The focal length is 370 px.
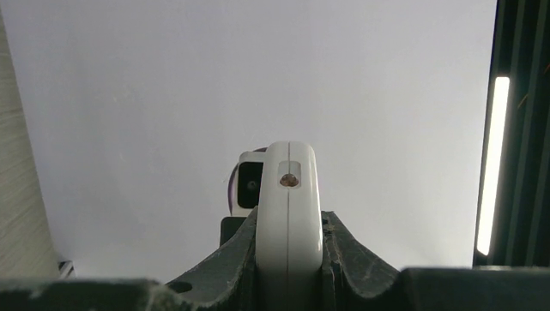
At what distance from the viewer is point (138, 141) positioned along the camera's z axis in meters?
0.713

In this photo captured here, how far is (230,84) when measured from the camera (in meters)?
0.722

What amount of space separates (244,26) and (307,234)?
67.2 centimetres

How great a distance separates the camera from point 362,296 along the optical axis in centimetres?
5.5

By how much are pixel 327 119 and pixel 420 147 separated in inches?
9.27

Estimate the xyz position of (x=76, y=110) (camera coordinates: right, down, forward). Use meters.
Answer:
(-0.347, -0.079, 0.681)

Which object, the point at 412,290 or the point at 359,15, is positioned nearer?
the point at 412,290

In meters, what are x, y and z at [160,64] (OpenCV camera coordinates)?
(-0.206, -0.164, 0.692)

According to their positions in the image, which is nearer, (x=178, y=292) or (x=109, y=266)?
(x=178, y=292)

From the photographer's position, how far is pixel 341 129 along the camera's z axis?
782 mm

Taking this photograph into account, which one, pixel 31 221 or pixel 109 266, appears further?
pixel 109 266

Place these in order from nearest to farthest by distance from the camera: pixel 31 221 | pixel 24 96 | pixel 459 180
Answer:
pixel 31 221 → pixel 24 96 → pixel 459 180

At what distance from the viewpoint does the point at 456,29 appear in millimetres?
780

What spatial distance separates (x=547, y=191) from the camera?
1.946m

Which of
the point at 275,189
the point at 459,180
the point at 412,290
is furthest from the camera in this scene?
the point at 459,180

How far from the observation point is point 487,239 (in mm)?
2460

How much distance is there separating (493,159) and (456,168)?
1798 mm

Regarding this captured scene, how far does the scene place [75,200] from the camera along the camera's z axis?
0.714m

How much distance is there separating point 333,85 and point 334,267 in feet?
2.303

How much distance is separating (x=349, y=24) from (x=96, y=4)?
0.456 m

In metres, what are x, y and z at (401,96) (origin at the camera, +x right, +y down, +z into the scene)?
(0.277, -0.128, 0.791)

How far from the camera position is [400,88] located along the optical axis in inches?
30.96

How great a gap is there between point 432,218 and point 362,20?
494mm
